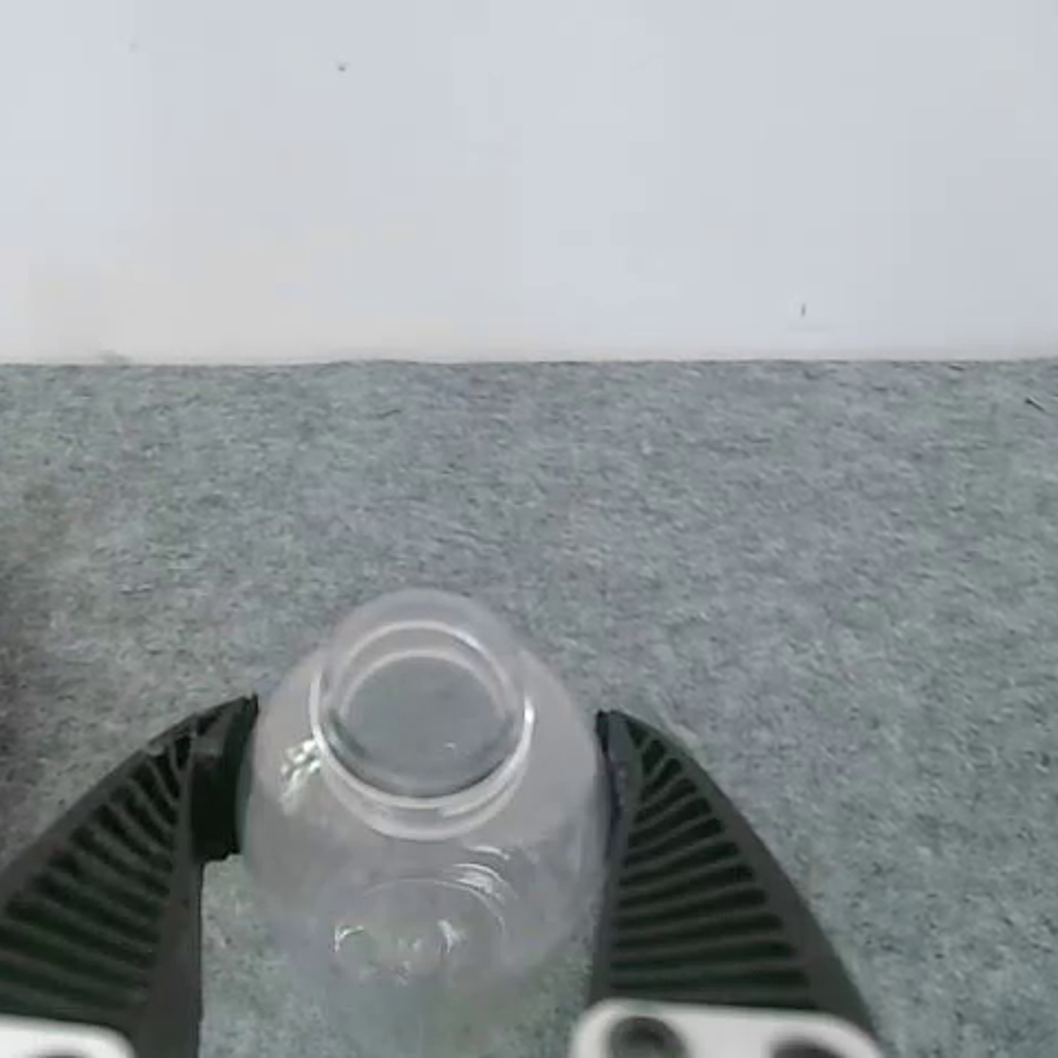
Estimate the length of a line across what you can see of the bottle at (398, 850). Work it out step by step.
Physical size: about 4.6 cm
Edge pixels: (293, 956), (561, 688)
Apparent size = sqrt((561 - 293)^2 + (956 - 688)^2) = 379 px
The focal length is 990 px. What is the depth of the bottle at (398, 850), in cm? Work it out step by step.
Depth = focal length * physical size / apparent size = 990 * 4.6 / 379 = 12.0 cm
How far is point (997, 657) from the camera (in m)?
0.409
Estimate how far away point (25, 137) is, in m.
0.433
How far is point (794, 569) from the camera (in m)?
0.438
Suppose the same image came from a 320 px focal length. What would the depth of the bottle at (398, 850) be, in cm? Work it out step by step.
Depth = focal length * physical size / apparent size = 320 * 4.6 / 379 = 3.9 cm
